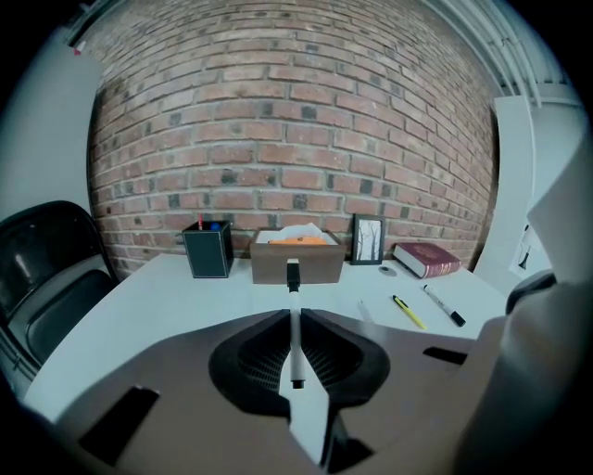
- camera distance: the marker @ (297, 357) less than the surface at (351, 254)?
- yes
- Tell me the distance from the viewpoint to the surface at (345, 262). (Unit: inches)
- approx. 16.5 in
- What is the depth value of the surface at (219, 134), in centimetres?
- approx. 27.9 cm
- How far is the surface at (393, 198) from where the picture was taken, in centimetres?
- approx. 39.3 cm
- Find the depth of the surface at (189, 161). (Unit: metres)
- approx. 0.290 m
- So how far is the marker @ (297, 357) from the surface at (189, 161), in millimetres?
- approx. 456 mm
